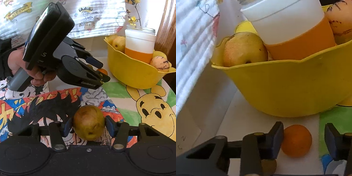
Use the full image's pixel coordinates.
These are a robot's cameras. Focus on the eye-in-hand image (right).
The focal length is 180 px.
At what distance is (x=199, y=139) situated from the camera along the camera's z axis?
0.689 feet

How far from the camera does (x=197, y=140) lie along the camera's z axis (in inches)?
8.16

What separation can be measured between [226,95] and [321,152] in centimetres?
17.2

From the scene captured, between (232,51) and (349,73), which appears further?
(232,51)

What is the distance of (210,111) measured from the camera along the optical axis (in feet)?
0.786

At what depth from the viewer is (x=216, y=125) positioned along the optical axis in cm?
24.3

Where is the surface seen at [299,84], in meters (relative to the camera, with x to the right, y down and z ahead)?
(0.031, -0.003, 0.153)

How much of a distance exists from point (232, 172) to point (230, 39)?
15.0cm

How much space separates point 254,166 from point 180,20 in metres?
0.146

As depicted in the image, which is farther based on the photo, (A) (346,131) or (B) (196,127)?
(B) (196,127)

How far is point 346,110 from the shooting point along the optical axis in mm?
194

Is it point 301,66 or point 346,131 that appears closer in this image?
point 301,66

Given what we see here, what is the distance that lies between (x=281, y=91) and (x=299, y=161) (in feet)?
0.236

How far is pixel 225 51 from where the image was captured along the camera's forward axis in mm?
198

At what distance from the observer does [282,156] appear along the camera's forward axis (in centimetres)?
17.5

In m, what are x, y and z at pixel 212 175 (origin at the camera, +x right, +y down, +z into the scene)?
(-0.022, 0.034, 0.063)

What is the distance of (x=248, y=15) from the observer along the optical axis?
0.554 feet
